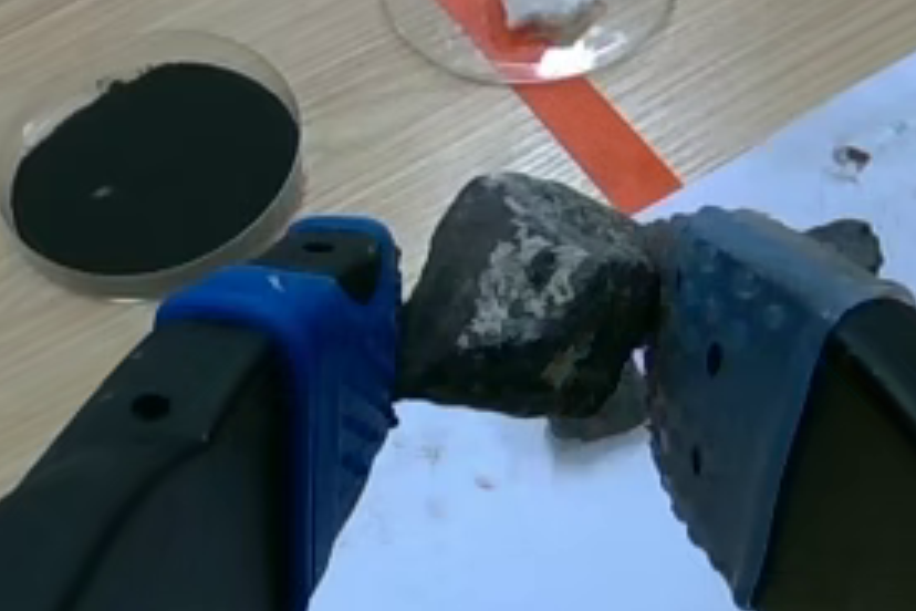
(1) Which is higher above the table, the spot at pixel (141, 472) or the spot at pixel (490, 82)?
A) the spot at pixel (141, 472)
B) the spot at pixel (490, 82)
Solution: A) the spot at pixel (141, 472)
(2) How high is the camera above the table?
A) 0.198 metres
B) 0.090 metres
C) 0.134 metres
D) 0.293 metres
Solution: D) 0.293 metres
